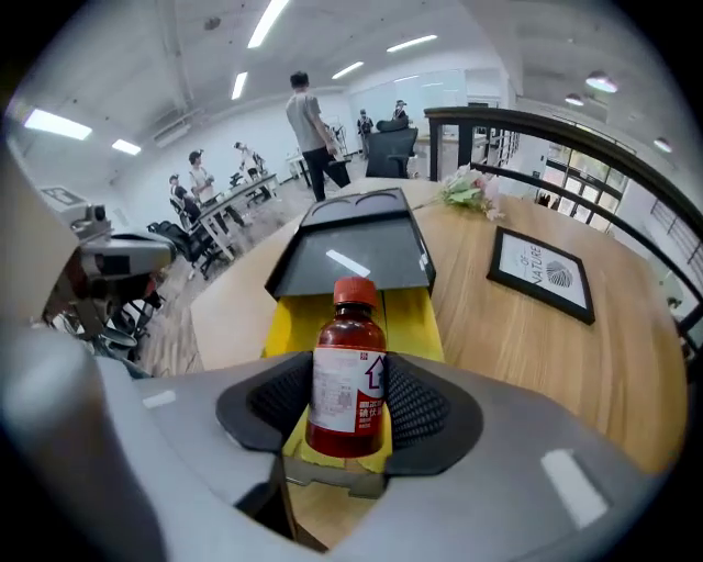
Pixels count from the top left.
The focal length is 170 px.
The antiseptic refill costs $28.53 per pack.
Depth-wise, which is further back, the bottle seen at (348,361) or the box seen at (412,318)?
the box
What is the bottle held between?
The bottle is between the two black gripper fingers.
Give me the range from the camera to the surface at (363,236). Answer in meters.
approx. 0.26 m
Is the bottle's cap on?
Yes, the bottle has its red cap on.
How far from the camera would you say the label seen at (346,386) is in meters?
approx. 0.08 m
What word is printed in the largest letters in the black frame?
Nature
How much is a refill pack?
A refill pack costs $28.53.
